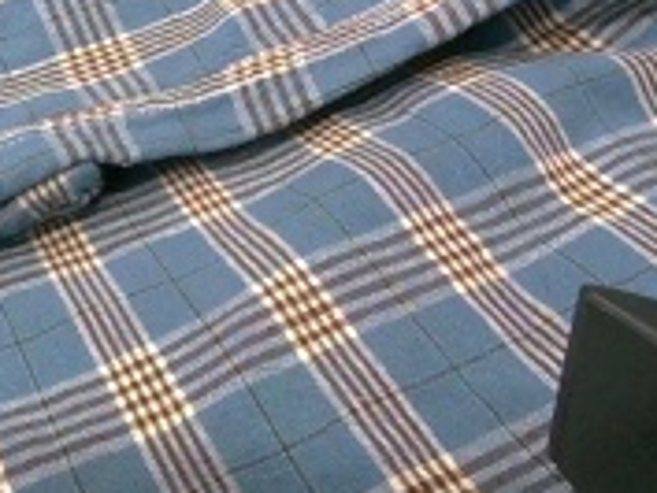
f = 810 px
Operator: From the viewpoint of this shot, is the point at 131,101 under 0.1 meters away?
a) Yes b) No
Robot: b
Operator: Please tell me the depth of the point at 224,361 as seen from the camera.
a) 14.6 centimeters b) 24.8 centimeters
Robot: a
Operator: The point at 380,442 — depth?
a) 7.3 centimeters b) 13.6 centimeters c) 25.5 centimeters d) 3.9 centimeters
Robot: b
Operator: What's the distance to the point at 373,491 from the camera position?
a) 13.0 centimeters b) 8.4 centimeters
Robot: a
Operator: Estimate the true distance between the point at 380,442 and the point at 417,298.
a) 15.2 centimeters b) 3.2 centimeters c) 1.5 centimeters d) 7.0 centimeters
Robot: b
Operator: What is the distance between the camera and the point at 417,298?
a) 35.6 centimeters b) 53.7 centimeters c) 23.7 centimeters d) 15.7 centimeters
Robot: d
